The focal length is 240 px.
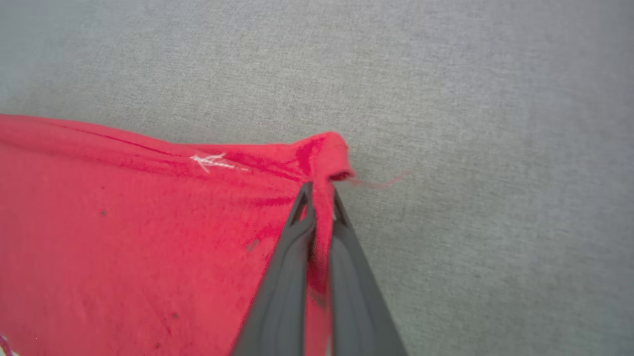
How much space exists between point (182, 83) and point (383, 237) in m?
0.198

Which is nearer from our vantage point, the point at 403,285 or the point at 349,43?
the point at 403,285

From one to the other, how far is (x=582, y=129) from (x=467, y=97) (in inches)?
2.87

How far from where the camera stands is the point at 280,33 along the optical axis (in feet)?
0.657

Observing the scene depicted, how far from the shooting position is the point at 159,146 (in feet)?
0.589

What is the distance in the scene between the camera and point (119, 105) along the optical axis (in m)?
0.207

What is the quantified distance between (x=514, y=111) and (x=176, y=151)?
0.764 feet

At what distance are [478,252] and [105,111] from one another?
0.305 meters

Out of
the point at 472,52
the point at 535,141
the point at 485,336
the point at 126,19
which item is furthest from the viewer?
the point at 126,19

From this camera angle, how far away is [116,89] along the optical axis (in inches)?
8.39

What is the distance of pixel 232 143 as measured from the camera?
0.176 meters

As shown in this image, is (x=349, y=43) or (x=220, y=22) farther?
(x=220, y=22)

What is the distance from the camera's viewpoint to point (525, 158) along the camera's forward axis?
144mm

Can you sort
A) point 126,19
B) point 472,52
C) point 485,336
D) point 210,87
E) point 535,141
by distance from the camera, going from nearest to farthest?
1. point 485,336
2. point 535,141
3. point 472,52
4. point 210,87
5. point 126,19

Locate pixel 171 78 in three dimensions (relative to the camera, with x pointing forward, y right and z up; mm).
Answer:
(205, -124, 83)

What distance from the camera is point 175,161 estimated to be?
0.561 feet

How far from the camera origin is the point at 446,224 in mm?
141

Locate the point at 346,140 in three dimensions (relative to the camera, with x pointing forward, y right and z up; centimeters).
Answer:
(16.3, 2.1, 2.3)

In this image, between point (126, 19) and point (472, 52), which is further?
point (126, 19)

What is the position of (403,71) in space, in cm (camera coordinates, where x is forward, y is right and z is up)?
(17.3, 6.3, 7.4)

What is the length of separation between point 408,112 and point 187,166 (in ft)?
0.513

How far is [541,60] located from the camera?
0.532 ft

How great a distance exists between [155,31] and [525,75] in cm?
31.3
